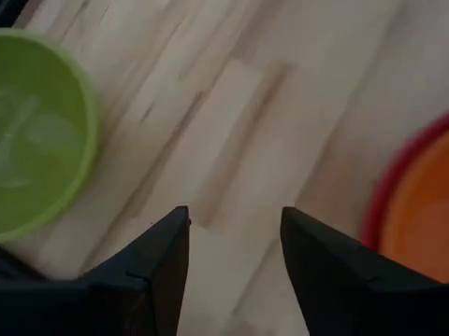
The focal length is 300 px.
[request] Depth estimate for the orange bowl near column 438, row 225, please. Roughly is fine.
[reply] About 252 millimetres.
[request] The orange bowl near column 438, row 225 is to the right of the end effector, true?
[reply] Yes.
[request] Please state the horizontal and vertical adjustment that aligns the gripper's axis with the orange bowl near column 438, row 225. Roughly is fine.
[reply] Right 177 millimetres / down 73 millimetres.
